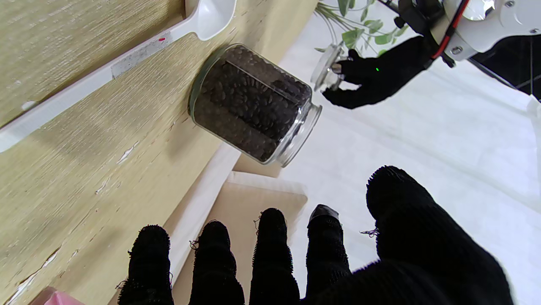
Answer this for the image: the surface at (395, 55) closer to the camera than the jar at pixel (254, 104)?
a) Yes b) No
b
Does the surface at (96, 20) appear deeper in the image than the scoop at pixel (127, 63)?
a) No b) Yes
a
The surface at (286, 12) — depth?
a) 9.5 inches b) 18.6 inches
b
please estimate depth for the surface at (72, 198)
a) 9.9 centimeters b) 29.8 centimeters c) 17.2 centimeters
c
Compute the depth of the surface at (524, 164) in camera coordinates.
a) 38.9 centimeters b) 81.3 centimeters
b
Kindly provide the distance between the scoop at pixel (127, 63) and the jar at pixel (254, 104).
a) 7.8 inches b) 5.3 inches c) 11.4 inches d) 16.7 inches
b
